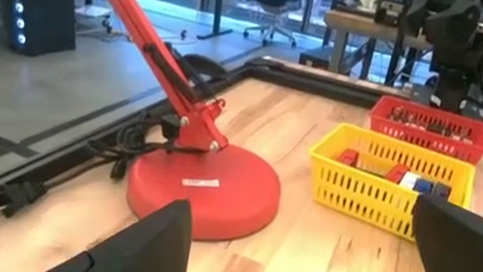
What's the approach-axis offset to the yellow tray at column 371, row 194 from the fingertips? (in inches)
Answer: 9.8 inches
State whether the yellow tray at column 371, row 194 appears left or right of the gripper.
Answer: right
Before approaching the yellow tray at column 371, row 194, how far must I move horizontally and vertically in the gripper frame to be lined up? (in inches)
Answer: right 3.3 inches, then down 4.8 inches
